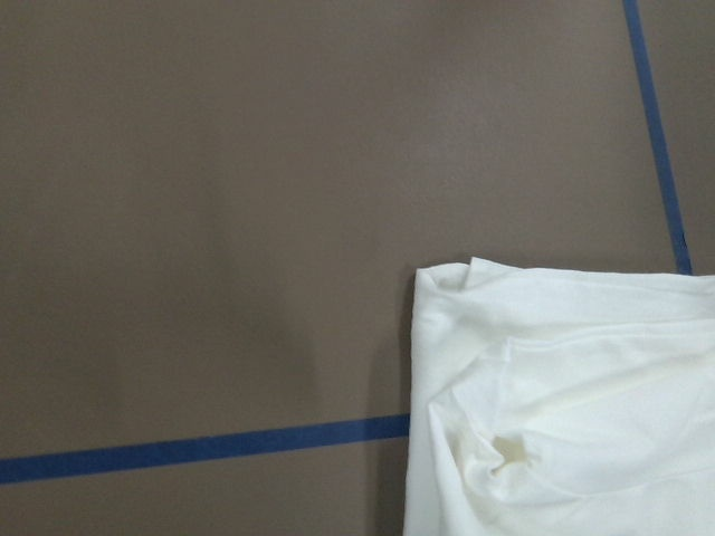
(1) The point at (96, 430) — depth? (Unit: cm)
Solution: 20.9 cm
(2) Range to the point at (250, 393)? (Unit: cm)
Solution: 22.7 cm
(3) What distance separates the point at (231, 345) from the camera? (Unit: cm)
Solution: 23.0 cm
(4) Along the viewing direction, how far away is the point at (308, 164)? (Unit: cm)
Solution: 25.3 cm
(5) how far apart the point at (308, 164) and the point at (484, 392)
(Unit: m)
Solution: 0.134 m
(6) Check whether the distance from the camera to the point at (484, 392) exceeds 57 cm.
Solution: no
